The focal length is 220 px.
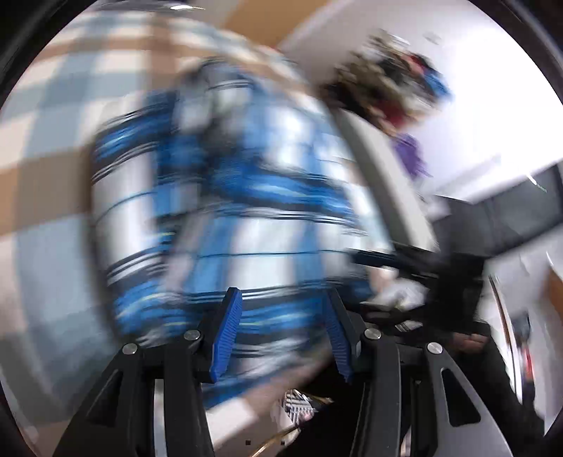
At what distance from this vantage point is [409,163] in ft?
3.602

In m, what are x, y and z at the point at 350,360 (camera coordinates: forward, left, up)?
(0.068, -0.025, -0.043)

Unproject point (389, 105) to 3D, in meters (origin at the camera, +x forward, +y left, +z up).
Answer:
(1.060, -0.679, 0.865)

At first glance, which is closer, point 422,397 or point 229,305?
point 422,397

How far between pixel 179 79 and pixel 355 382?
1.021ft

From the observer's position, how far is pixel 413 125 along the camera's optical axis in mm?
1130

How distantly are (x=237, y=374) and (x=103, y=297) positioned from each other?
0.339 ft

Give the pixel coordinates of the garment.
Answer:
(246, 196)

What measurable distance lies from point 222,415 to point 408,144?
145.2cm

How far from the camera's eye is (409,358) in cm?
6.4

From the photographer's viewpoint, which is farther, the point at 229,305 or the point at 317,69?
the point at 317,69

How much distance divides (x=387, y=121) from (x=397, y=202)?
1036mm

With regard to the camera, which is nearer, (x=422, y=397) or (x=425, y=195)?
(x=422, y=397)

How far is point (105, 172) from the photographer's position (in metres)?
0.105

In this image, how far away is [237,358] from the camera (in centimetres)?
13.5

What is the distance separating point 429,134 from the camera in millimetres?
1077

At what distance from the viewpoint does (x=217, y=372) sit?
0.068 metres

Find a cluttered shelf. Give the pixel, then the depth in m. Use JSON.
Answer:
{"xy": [387, 81], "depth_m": 0.941}

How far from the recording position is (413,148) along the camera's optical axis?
1.060m
